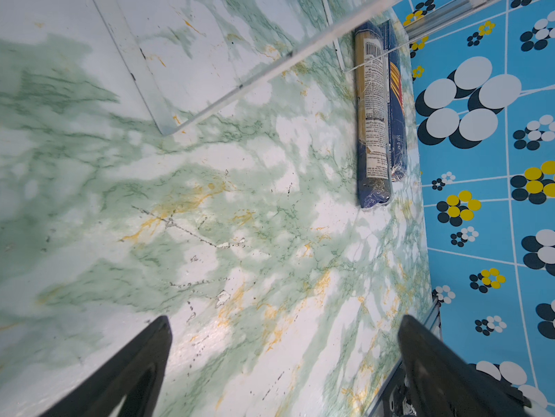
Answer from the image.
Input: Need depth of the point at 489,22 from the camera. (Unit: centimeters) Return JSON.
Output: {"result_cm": 54.5}
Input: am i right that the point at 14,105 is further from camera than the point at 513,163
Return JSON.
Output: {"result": false}
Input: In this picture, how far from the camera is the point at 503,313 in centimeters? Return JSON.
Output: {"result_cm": 57.4}
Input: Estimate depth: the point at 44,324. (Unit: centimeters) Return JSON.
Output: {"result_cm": 11.4}
